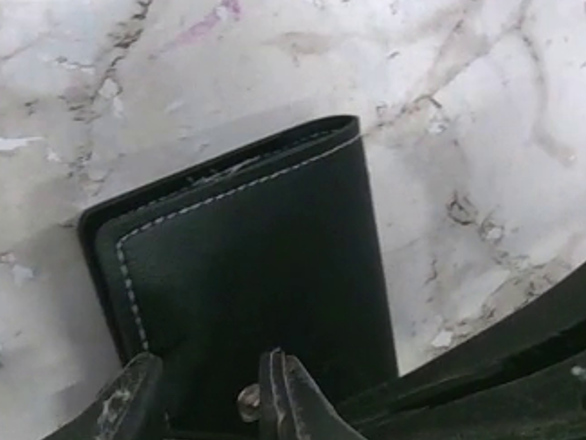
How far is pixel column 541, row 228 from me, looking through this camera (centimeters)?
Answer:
It's 26.8 cm away.
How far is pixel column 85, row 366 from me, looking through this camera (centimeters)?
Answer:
It's 17.7 cm away.
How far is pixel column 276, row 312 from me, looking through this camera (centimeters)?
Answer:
It's 18.9 cm away.
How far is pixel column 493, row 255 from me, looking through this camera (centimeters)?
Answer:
It's 25.5 cm away.
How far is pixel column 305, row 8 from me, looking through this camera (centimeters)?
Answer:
It's 19.7 cm away.
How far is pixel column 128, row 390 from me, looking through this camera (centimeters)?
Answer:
It's 11.7 cm away.
